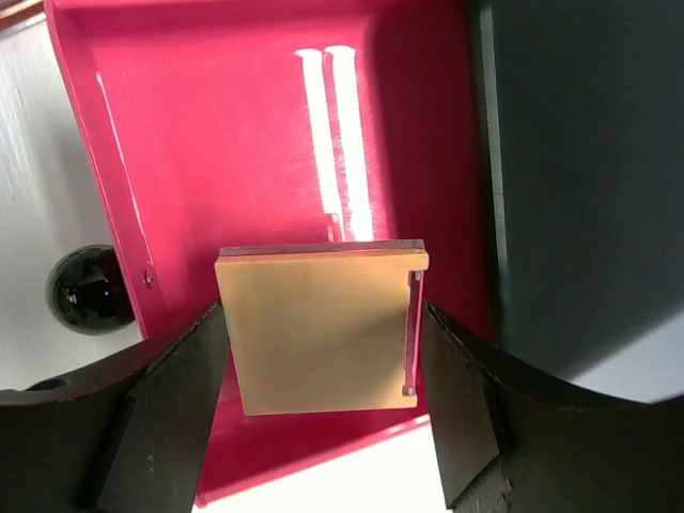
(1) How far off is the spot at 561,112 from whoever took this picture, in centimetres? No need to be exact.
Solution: 15
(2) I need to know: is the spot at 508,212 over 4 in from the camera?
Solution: yep
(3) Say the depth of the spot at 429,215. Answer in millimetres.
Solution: 170
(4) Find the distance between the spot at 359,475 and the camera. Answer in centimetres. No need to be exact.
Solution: 37
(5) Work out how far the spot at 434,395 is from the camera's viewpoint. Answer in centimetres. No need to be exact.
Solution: 12
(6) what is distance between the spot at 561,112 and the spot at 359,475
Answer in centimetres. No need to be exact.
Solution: 33
